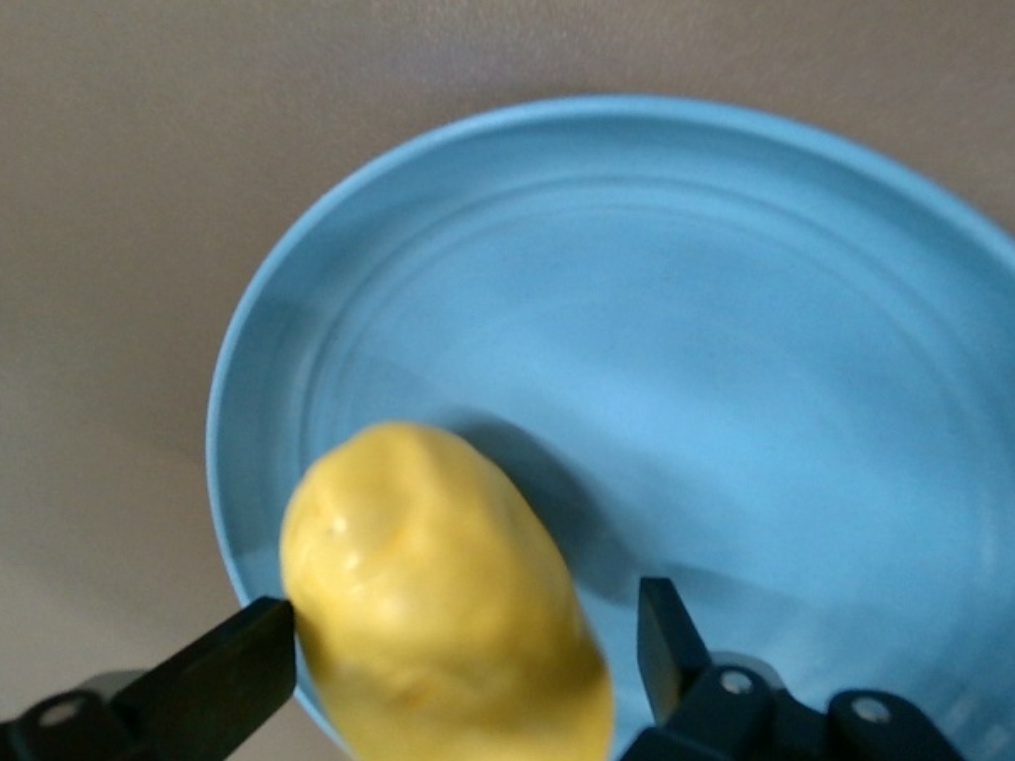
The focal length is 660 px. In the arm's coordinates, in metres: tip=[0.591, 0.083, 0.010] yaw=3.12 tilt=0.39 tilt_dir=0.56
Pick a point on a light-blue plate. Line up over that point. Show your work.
Light-blue plate: pixel (747, 355)
Where the gripper would land: (470, 596)
Error right in the picture ≈ 0.060 m
Error up in the picture ≈ 0.066 m
Picture right, in the arm's axes = (cos(yaw), sin(yaw)) = (cos(3.12), sin(3.12)) = (-1.000, 0.022)
Picture up, in the arm's axes = (-sin(yaw), cos(yaw)) = (-0.022, -1.000)
Move = error right × picture right + error up × picture up = 0.060 × (-1.000, 0.022) + 0.066 × (-0.022, -1.000) = (-0.061, -0.065) m
New position = tip + move = (0.591, 0.083) + (-0.061, -0.065) = (0.530, 0.018) m
Length of the move = √((-0.061)² + (-0.065)²) = 0.089 m
Lined up already (within 0.02 m)? 0.089 ≥ 0.02, so no
